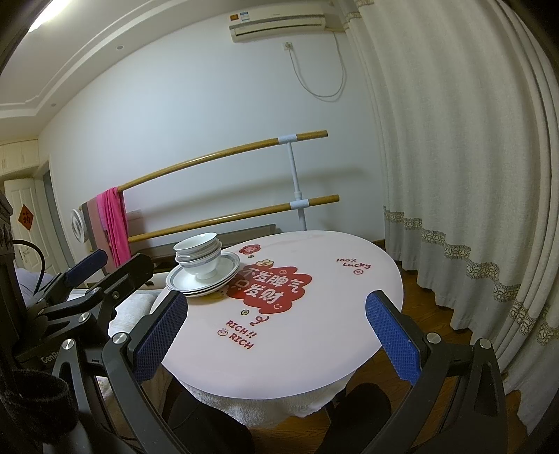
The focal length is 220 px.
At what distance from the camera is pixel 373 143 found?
65.39 inches

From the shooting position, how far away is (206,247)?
20.28 inches

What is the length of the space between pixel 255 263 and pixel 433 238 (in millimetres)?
1102

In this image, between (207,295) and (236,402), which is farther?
(207,295)

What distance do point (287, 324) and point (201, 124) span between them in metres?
1.819

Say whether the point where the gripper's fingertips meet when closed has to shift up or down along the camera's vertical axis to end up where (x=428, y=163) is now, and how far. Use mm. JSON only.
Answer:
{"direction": "up", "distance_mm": 410}

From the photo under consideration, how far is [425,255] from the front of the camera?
3.721 ft

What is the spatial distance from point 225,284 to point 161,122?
183.7cm

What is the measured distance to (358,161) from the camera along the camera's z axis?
1.719 metres

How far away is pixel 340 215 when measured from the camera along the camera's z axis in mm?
1877

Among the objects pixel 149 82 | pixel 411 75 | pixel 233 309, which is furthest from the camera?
pixel 149 82

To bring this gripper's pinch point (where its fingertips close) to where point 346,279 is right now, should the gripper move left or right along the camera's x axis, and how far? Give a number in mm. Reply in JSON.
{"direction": "right", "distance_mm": 149}

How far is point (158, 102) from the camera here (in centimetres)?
155.4

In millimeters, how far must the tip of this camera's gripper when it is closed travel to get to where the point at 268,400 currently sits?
212

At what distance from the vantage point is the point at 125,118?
157.7 cm

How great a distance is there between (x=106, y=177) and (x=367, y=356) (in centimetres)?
259.2

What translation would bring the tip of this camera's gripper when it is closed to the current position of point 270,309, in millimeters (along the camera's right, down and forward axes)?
(-13, 117, 270)

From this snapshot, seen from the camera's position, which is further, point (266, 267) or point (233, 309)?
point (266, 267)

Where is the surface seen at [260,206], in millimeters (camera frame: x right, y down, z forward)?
(-138, -207, 1841)

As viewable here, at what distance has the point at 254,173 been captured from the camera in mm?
1761

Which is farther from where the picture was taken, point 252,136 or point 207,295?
point 252,136

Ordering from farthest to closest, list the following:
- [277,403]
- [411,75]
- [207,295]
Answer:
[411,75] → [207,295] → [277,403]

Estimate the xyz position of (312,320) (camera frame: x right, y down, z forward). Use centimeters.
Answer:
(6.3, 15.6, 35.0)

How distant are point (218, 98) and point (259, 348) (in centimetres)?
190.0

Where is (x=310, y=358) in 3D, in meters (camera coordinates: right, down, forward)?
(0.050, 0.185, 0.273)

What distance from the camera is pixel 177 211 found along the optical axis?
185.6 centimetres

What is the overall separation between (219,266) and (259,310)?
0.204m
